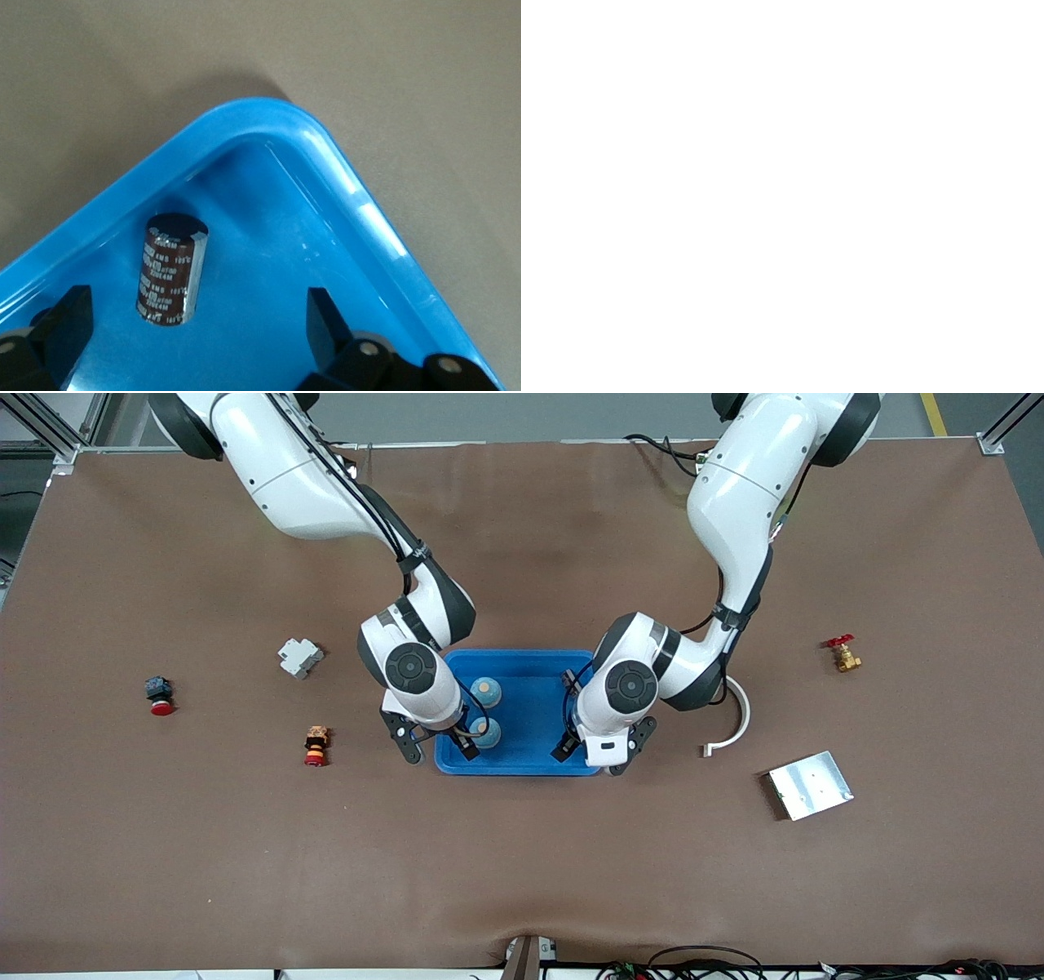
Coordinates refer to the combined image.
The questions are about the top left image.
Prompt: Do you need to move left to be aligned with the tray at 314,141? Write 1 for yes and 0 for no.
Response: 0

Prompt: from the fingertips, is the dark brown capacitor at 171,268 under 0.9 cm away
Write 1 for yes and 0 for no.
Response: 0

